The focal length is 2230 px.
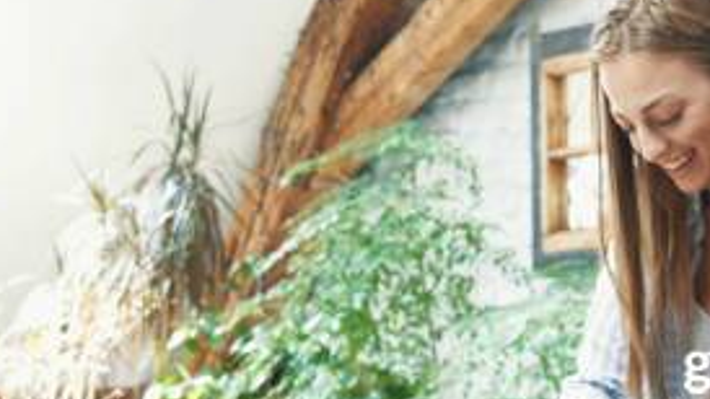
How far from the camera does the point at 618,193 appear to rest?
2.94 meters

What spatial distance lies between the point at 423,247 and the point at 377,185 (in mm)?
840

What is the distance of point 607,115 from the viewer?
295 centimetres

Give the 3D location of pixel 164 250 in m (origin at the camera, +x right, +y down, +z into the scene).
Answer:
(-0.61, 0.16, 7.26)

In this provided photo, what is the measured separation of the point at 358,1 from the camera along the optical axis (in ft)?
23.7

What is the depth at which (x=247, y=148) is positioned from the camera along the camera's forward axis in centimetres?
780

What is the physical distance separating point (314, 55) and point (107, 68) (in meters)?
0.68

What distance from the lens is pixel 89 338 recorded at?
23.3ft

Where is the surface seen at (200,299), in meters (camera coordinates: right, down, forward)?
(-0.50, 0.33, 7.31)

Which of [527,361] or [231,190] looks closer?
[527,361]

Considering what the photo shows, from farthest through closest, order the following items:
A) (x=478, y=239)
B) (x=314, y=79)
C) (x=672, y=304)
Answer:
1. (x=314, y=79)
2. (x=478, y=239)
3. (x=672, y=304)

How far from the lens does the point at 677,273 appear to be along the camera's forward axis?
9.46 feet

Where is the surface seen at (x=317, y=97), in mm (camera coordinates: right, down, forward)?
(-124, -340, 7456)

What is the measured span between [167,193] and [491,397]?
1.64 metres

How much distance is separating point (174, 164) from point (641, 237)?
4556mm

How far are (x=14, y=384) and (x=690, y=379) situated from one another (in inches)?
103

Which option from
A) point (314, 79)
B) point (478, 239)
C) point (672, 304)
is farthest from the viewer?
point (314, 79)

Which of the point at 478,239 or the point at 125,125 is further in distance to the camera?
the point at 125,125

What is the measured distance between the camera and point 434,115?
24.7ft

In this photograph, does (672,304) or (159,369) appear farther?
(159,369)

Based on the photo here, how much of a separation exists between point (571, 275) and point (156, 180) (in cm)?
191

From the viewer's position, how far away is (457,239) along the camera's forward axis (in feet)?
21.2

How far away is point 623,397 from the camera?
3030 millimetres
